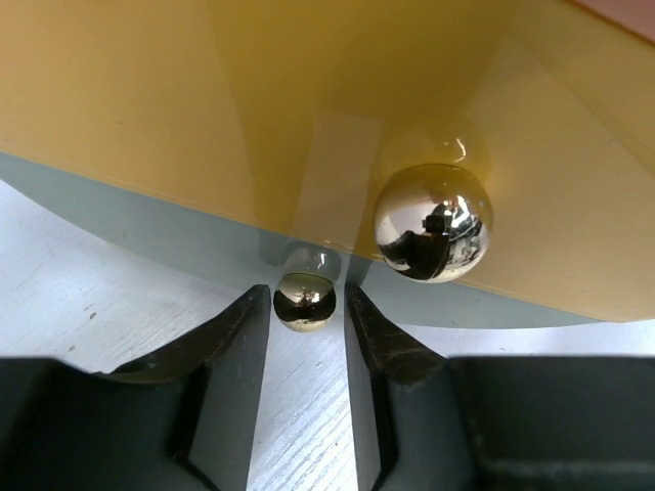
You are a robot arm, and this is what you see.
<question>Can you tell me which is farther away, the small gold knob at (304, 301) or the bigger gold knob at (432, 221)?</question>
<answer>Of the small gold knob at (304, 301) and the bigger gold knob at (432, 221), the more remote from the camera is the small gold knob.</answer>
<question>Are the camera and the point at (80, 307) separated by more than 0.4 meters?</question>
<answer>No</answer>
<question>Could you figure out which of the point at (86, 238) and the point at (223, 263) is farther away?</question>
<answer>Comparing how far the point at (86, 238) and the point at (223, 263) are from the camera, the farther is the point at (86, 238).</answer>
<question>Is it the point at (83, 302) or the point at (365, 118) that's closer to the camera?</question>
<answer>Between the point at (83, 302) and the point at (365, 118), the one that comes first in depth is the point at (365, 118).</answer>
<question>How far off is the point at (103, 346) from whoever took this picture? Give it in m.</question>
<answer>The point at (103, 346) has a depth from the camera of 0.171 meters.</answer>
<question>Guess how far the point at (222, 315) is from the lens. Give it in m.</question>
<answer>In camera coordinates, the point at (222, 315) has a depth of 0.110 meters.</answer>
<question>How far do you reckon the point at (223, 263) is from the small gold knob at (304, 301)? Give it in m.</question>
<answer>distance from the point at (223, 263) to the small gold knob at (304, 301) is roughly 0.033 meters</answer>
